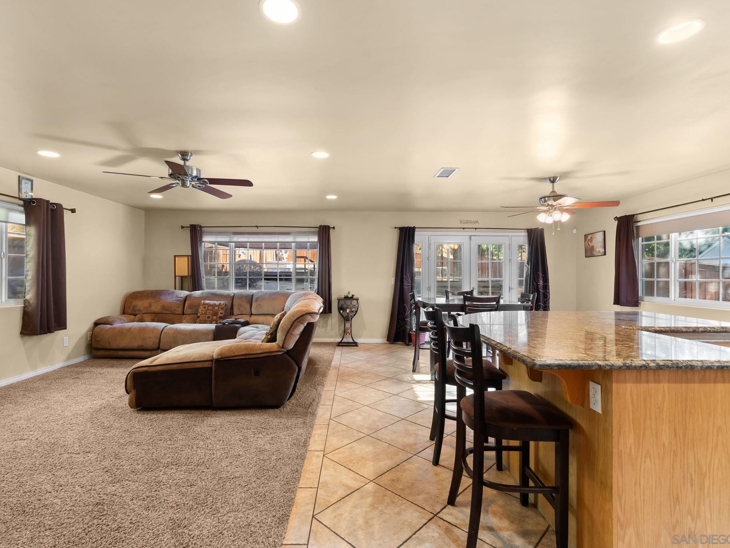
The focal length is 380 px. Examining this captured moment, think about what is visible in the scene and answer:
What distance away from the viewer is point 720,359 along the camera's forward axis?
1.41m

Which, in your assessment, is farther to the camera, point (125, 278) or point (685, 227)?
point (125, 278)

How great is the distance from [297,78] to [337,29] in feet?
1.68

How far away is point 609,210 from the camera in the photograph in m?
5.92

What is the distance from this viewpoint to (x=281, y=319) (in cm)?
359

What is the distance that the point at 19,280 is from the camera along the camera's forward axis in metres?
4.27

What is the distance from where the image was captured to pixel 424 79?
2.27 meters

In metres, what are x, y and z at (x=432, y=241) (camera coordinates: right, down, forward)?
(1.22, -0.58, 6.93)

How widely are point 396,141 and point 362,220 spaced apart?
352 cm

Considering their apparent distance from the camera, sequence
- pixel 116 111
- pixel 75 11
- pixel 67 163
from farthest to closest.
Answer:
pixel 67 163
pixel 116 111
pixel 75 11

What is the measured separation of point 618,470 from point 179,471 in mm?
2283

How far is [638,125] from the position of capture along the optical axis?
293 centimetres

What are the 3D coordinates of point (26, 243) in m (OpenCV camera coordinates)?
(-3.82, -0.34, 4.22)

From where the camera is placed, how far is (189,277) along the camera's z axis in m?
6.57

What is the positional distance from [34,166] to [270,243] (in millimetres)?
3459

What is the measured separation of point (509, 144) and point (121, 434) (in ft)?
12.8

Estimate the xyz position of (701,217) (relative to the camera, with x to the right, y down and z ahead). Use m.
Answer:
(3.96, -0.66, 4.56)

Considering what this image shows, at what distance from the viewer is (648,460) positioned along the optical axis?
1.43 m

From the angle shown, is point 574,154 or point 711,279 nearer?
point 574,154

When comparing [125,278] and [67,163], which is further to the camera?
[125,278]

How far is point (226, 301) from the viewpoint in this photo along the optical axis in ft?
19.8

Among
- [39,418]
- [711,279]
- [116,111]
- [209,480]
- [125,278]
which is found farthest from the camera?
[125,278]

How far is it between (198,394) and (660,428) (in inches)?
126
